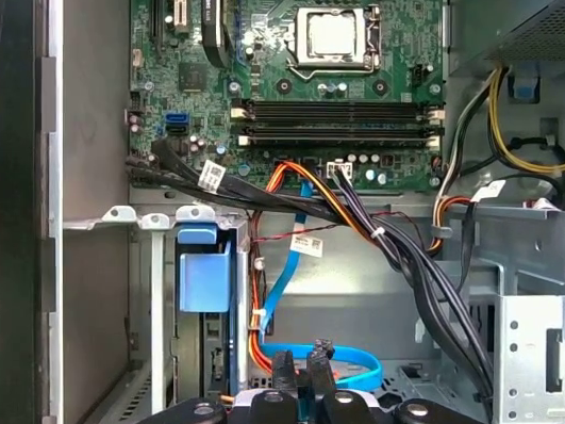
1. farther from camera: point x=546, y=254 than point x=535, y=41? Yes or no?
No.
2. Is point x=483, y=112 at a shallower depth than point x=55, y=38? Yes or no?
No.
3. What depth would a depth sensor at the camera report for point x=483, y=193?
0.266 meters.
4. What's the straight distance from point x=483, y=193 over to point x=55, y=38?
0.248 meters.
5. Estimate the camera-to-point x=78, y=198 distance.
0.239 meters.
